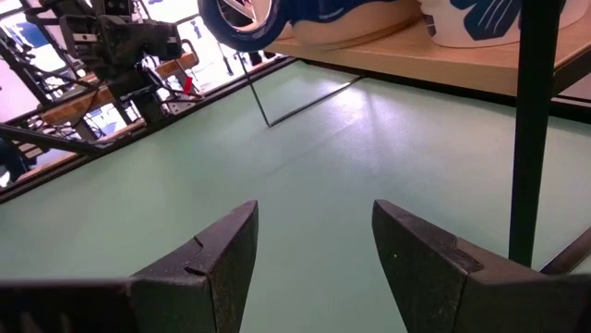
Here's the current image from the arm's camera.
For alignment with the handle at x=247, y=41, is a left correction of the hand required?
yes

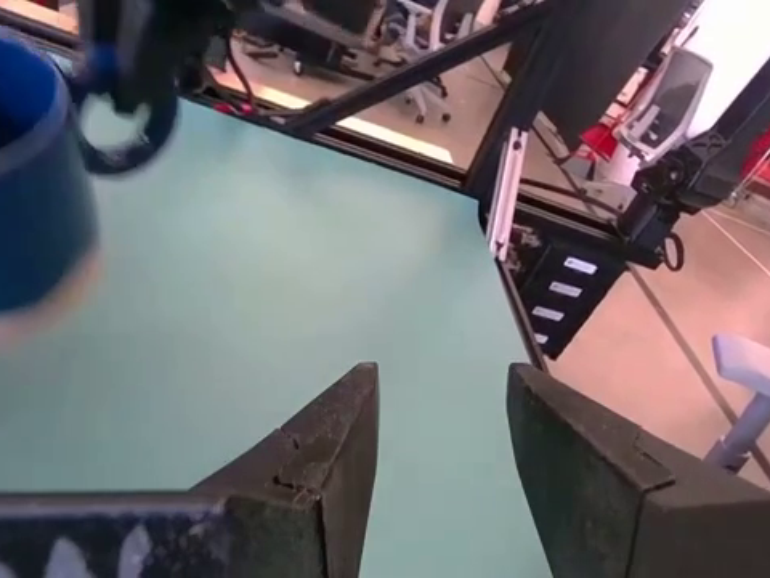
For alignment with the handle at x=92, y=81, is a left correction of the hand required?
yes

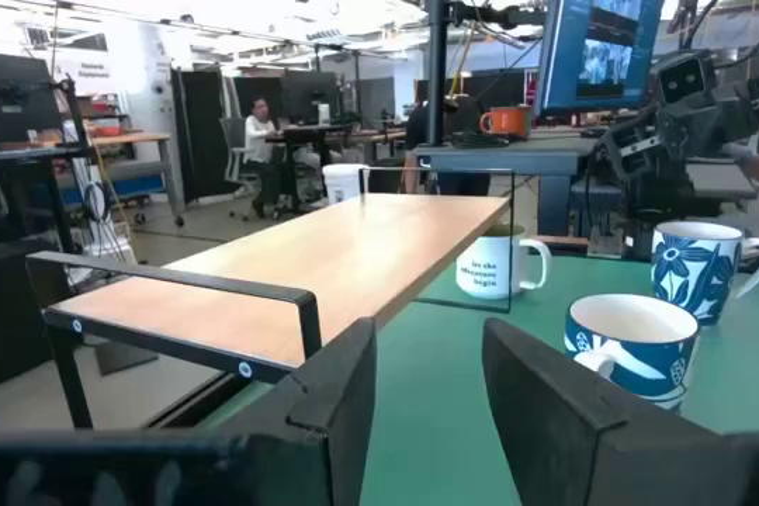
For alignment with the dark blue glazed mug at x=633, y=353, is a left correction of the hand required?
no

